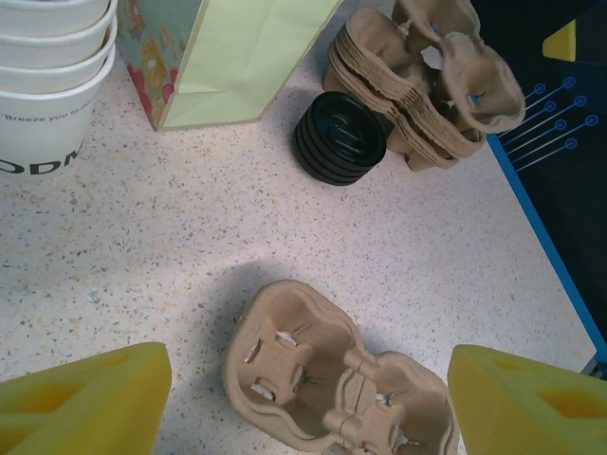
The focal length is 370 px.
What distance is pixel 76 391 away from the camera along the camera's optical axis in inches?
2.71

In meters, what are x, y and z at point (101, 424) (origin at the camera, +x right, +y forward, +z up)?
(-0.036, 0.065, -0.035)

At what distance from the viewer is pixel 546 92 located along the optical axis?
62.9 centimetres

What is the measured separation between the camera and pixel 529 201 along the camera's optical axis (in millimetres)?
669

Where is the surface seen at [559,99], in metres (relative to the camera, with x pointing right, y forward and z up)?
(0.431, 0.616, 0.216)

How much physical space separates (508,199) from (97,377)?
666 millimetres

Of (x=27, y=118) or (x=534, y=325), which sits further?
(x=534, y=325)

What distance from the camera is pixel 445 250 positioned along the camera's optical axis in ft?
1.532

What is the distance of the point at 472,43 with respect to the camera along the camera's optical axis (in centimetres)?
41.3

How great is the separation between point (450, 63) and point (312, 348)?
0.330 meters

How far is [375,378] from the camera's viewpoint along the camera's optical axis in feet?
0.993

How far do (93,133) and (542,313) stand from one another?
0.602m

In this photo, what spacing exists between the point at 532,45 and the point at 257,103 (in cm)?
56.3

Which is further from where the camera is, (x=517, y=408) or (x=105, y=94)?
(x=105, y=94)

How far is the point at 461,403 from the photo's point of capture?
0.087 m

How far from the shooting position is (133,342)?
248 millimetres

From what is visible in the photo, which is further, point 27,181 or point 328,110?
point 328,110
